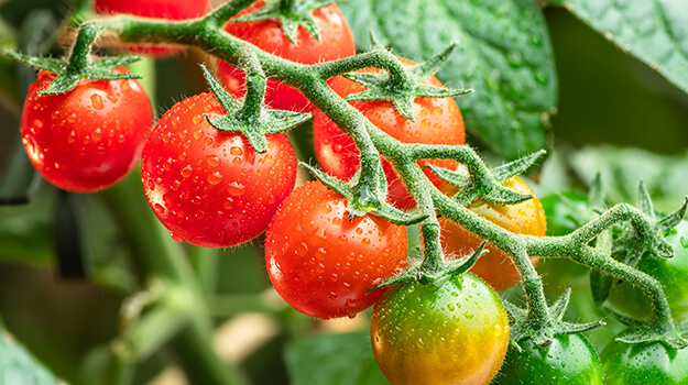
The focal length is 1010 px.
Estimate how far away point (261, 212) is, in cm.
18.6
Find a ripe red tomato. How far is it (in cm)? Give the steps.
Pixel: (213, 176)
Edge pixels: (150, 138), (273, 213)
Apparent size = √((273 - 150)² + (213 - 138)²) = 144 px
Physical size ≈ 2.6 cm
Distance = focal length × physical size / apparent size = 1010 × 2.6 / 144 = 18.2 cm
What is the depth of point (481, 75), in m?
0.246
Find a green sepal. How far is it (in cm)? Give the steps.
Pixel: (74, 74)
Edge pixels: (6, 53), (140, 77)
Apparent size = √((140 - 6)² + (77 - 53)²) = 136 px
Physical size ≈ 2.6 cm
Distance = focal length × physical size / apparent size = 1010 × 2.6 / 136 = 19.3 cm
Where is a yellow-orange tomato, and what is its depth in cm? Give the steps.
Pixel: (504, 219)
Edge pixels: (448, 259), (536, 198)
Apparent size = √((536 - 448)² + (259 - 198)²) = 107 px
Physical size ≈ 2.0 cm
Distance = focal length × physical size / apparent size = 1010 × 2.0 / 107 = 18.9 cm
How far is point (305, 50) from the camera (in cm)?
20.5
